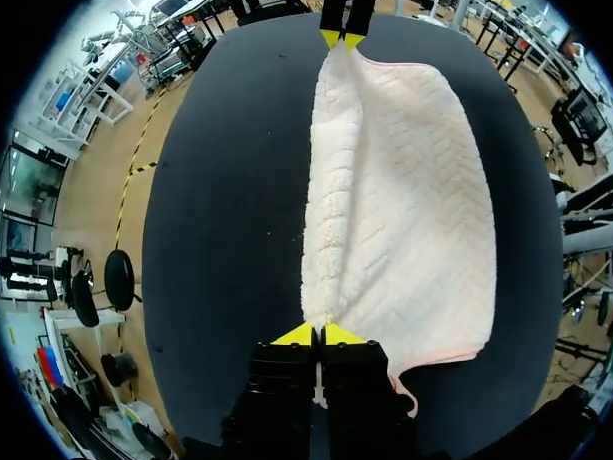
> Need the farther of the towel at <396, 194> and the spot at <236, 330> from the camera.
Of the towel at <396, 194> and the spot at <236, 330>, the camera is farther from the spot at <236, 330>.
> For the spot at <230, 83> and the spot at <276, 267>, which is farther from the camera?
Of the spot at <230, 83> and the spot at <276, 267>, the camera is farther from the spot at <230, 83>.
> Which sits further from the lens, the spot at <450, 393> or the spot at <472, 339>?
Of the pair the spot at <472, 339> and the spot at <450, 393>, the one farther out is the spot at <450, 393>.
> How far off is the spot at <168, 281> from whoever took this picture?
The camera's distance to the spot at <168, 281> comes out to 219 millimeters.
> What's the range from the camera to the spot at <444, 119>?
The depth of the spot at <444, 119> is 163 millimeters.
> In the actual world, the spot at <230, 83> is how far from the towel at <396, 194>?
Straight-line distance, the spot at <230, 83> to the towel at <396, 194>: 315 millimeters.
